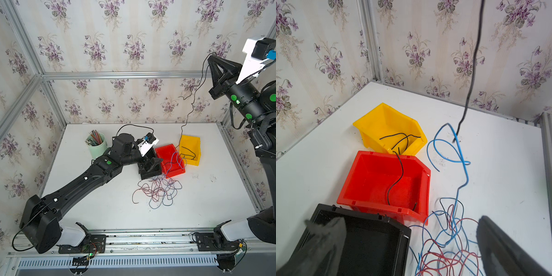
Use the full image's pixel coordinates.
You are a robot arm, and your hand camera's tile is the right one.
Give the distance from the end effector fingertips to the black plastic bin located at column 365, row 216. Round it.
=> 22 centimeters
